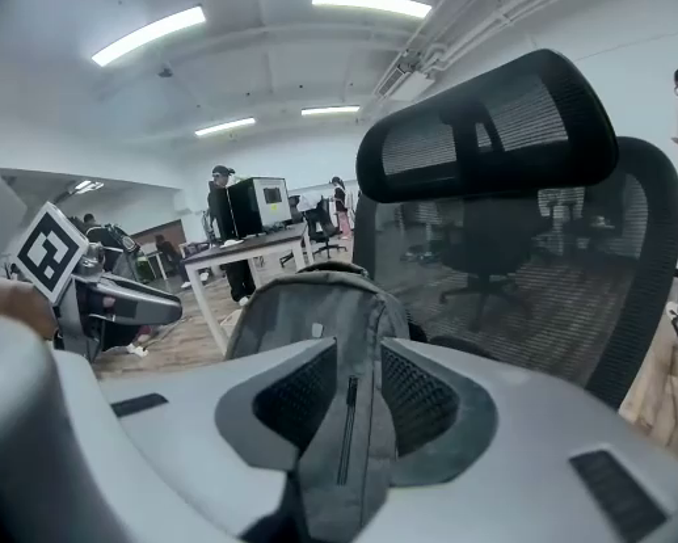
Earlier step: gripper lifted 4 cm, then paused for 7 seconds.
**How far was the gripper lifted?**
4 cm

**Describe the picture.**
A wide-angle view from a grey gripper shows a dark grey backpack in front of a black mesh chair, with a desk, a computer case and people in a room behind.

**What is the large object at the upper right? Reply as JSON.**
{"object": "black mesh office chair with headrest"}

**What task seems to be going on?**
Gripping a backpack by an office chair

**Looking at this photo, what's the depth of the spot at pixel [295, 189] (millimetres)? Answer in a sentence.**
I'd estimate 4830 mm.

